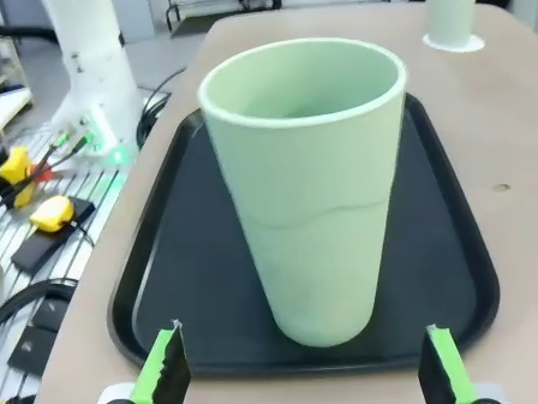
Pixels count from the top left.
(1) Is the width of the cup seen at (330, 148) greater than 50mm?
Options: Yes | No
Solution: Yes
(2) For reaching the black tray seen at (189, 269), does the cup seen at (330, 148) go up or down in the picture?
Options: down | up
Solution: down
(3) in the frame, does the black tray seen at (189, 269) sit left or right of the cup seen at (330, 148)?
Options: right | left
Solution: left
